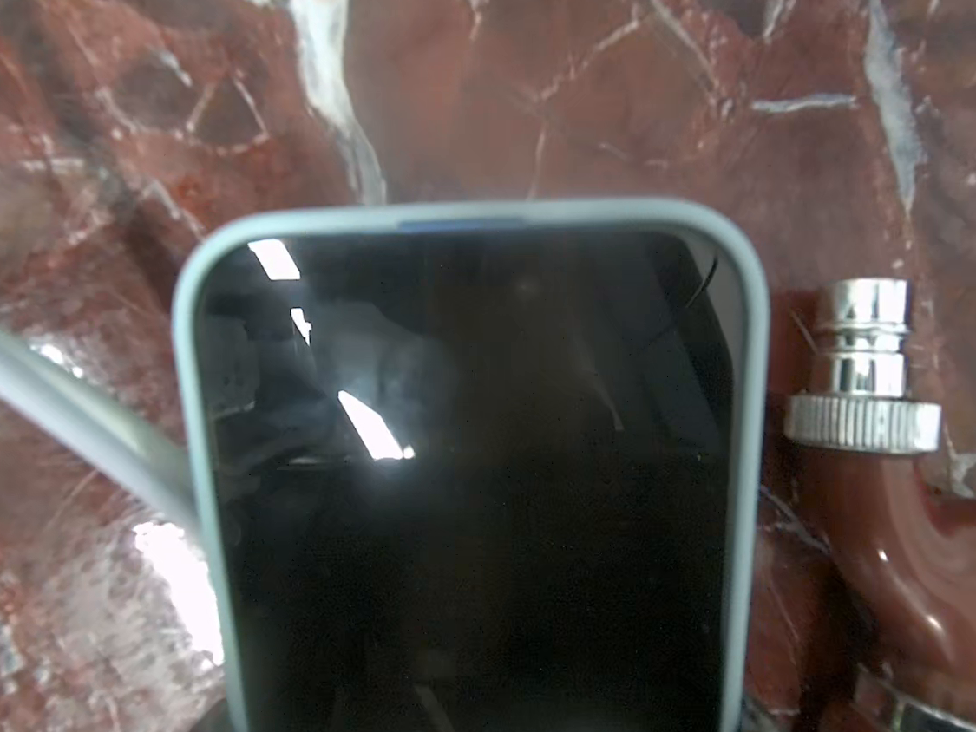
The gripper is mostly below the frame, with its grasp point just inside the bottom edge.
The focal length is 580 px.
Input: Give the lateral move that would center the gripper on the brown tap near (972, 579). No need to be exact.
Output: 9 centimetres right
